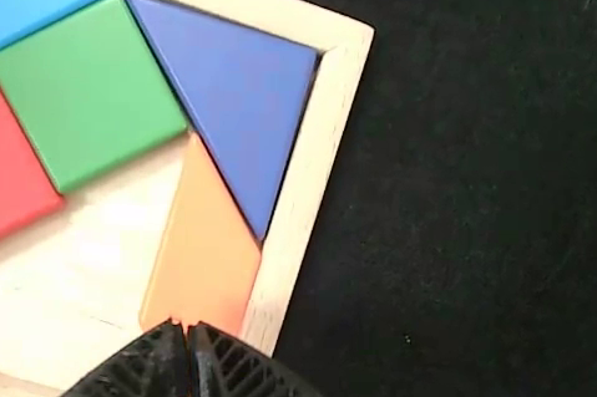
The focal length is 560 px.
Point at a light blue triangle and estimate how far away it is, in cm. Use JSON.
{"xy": [29, 1], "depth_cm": 13.7}
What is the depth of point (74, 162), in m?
0.139
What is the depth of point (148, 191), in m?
0.147
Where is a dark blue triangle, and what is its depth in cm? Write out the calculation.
Position in the image: (233, 90)
Opposite edges: (190, 117), (315, 50)
Apparent span = sqrt((315 - 190)**2 + (117 - 50)**2) = 142 px
Actual span ~ 3.6 cm
Depth = focal length * actual span / apparent span = 560 * 3.6 / 142 = 14.2 cm
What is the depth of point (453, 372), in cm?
15.7
